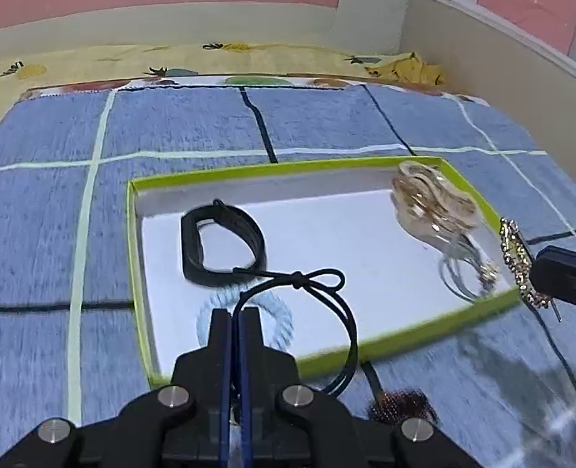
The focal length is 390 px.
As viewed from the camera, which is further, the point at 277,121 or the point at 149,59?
the point at 149,59

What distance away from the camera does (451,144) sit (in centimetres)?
44.3

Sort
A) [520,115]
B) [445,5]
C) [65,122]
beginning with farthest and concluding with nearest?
1. [445,5]
2. [520,115]
3. [65,122]

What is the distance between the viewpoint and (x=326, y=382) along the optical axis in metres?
0.200

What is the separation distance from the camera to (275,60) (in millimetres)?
1254

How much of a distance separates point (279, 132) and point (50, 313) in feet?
0.887

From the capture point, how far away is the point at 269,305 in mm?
225

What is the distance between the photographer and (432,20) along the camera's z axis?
1205 millimetres

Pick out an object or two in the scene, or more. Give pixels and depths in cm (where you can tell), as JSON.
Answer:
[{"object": "blue checked blanket", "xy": [19, 240], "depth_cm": 22.8}, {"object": "wooden board", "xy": [519, 65], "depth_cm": 90.5}, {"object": "dark red bead bracelet", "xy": [401, 405]}, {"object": "black cord bracelet", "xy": [326, 283]}, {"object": "green tray", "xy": [413, 339], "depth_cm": 21.5}]

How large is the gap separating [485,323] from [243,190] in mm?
206

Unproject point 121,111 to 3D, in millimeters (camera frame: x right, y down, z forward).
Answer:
(-176, -132, 370)

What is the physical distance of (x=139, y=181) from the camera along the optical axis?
0.822 feet

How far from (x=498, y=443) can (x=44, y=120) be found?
49.4 cm

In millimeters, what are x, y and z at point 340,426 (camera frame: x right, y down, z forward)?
(12, 39, 71)

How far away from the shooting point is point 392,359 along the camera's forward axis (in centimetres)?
21.7

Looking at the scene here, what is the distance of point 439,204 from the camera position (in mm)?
277

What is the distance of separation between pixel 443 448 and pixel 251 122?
359 millimetres

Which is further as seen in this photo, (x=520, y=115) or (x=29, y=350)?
(x=520, y=115)
